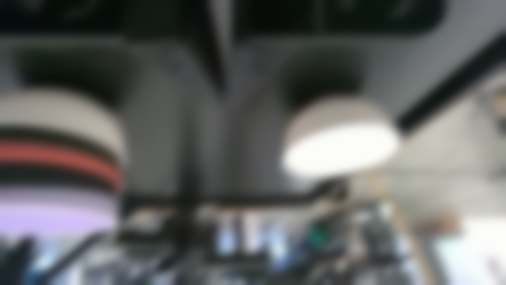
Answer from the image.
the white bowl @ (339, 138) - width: 129 mm
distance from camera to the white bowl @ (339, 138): 400 mm
